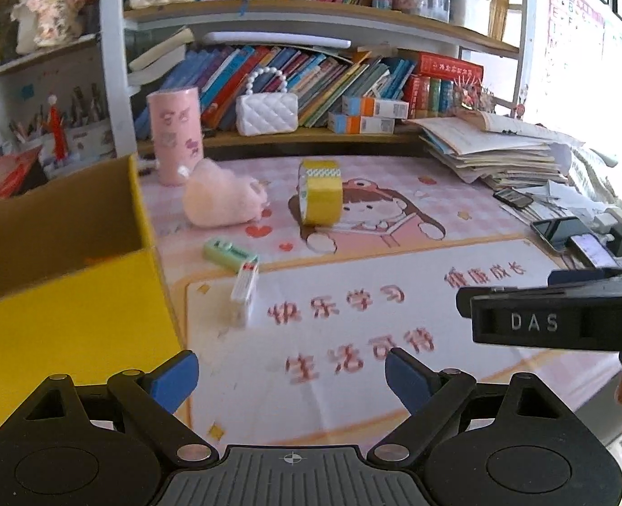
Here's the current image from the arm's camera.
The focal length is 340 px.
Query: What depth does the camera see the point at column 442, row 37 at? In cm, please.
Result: 67.3 cm
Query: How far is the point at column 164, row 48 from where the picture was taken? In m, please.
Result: 0.542 m
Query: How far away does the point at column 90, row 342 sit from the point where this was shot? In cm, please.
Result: 17.8 cm
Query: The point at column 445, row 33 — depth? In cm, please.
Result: 63.4 cm
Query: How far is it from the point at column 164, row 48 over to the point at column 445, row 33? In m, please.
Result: 0.627 m
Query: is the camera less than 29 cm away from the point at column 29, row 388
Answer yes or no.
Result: yes
